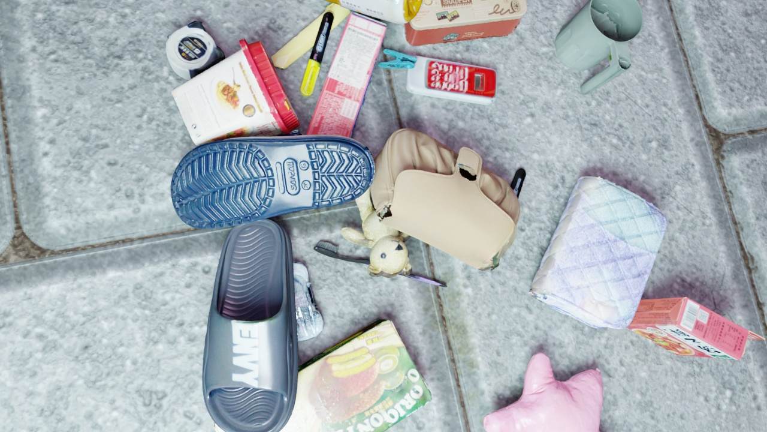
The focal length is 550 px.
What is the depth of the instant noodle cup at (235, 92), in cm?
69.2
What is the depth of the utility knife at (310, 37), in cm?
77.3
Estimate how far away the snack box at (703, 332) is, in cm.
75.3
